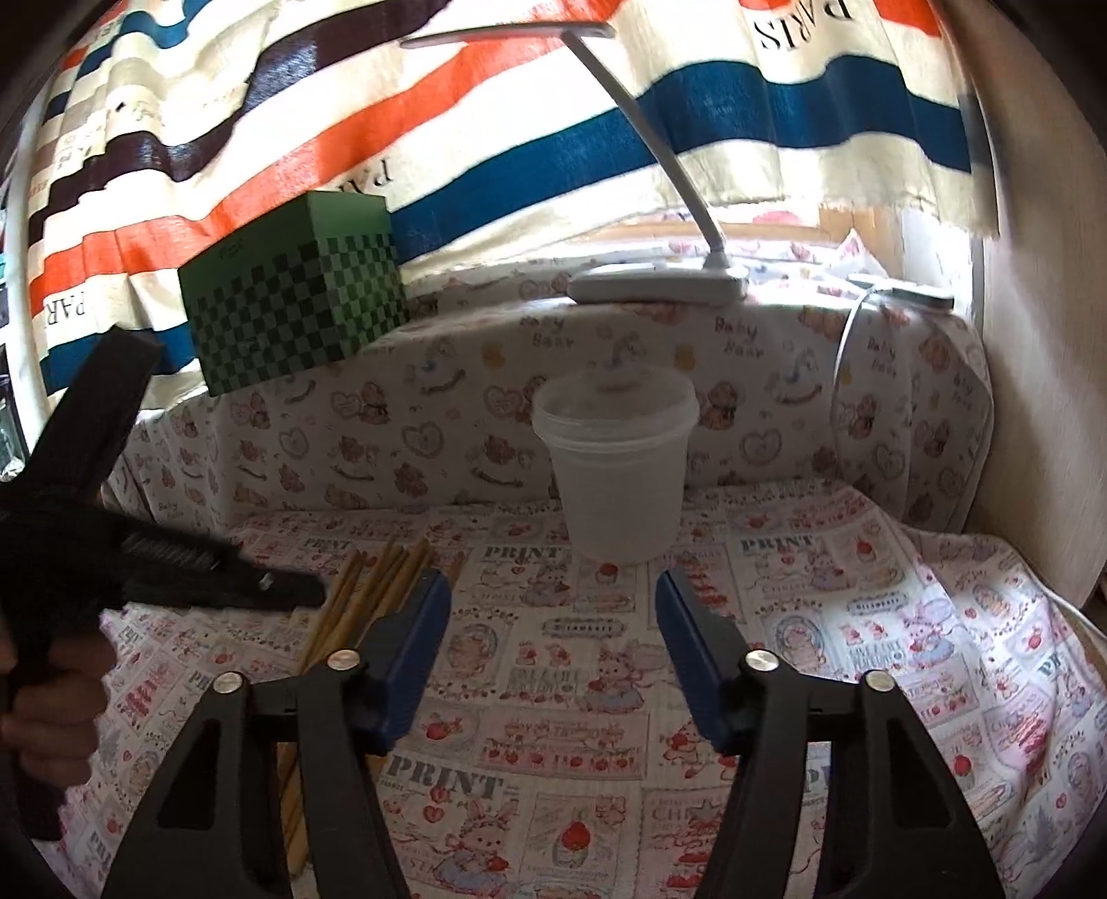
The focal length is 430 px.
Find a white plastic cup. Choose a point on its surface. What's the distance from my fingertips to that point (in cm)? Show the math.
Where the fingertips would meet: at (557, 583), depth ≈ 12.9 cm
White plastic cup: at (616, 429), depth ≈ 20.7 cm
Ahead = object depth − fingertip depth = 20.7 − 12.9 = 7.8 cm
Right of the fingertips ≈ 3.0 cm
Down from the fingertips ≈ -5.5 cm
Total distance = √(ahead² + right² + down²) = √(7.8² + 3.0² + (-5.5)²) = 10.0 cm
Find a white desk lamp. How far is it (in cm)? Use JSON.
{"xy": [717, 282], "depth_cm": 24.1}
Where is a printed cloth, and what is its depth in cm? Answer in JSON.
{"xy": [551, 769], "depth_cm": 14.5}
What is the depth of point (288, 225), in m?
0.222
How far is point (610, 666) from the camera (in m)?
0.193
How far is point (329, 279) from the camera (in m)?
0.250
